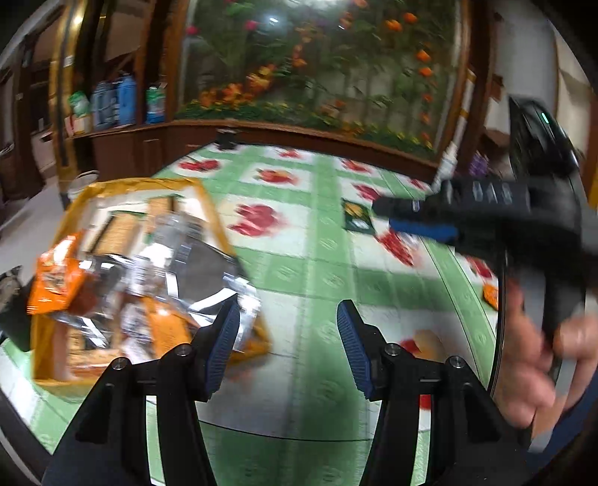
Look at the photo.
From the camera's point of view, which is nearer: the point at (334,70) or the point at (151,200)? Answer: The point at (151,200).
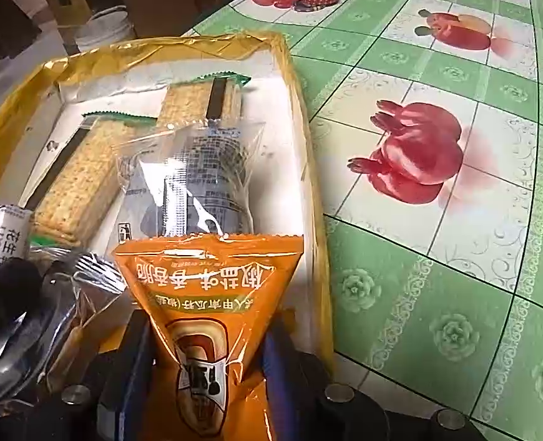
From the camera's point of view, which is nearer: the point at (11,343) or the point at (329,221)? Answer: The point at (11,343).
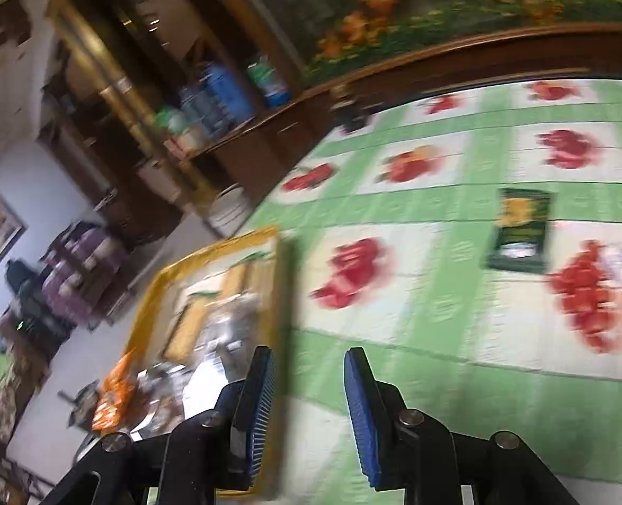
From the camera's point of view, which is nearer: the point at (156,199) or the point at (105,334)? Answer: The point at (105,334).
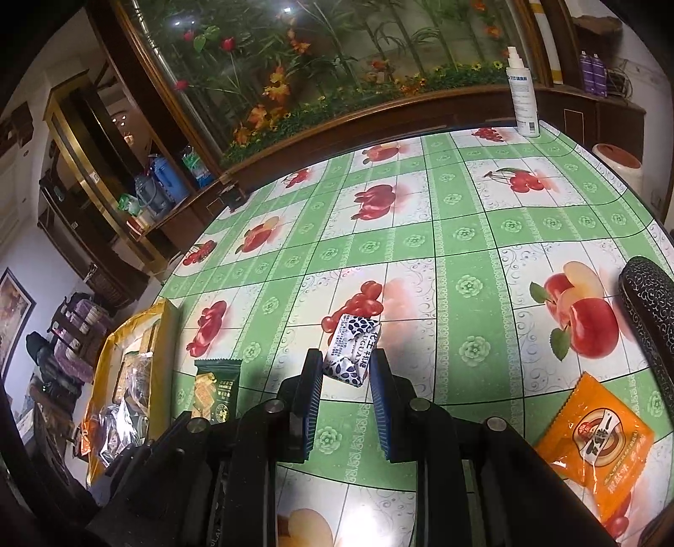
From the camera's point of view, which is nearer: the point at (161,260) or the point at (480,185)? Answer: The point at (480,185).
